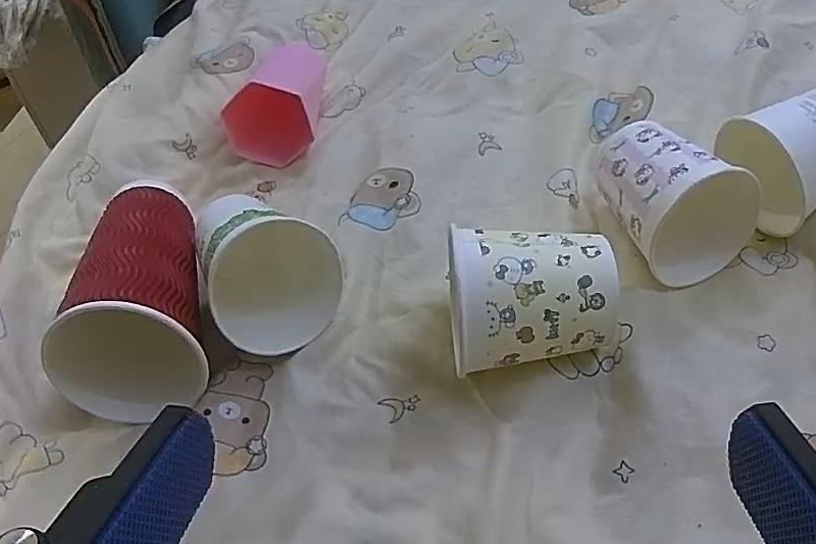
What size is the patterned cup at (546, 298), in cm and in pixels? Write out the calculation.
Actual span ≈ 7.2 cm
Endpoints: (451, 301), (618, 297)
Span in pixels = sqrt((618 - 451)^2 + (301 - 297)^2) = 167 px
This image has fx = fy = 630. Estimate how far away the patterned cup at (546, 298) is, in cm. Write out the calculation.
Distance from the camera = focal length * actual span / span in pixels = 630 * 7.2 / 167 = 27.2 cm
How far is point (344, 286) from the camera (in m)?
0.338
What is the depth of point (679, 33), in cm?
45.8
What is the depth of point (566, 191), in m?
0.365
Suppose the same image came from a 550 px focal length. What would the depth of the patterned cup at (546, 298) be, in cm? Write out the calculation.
Distance from the camera = focal length * actual span / span in pixels = 550 * 7.2 / 167 = 23.7 cm
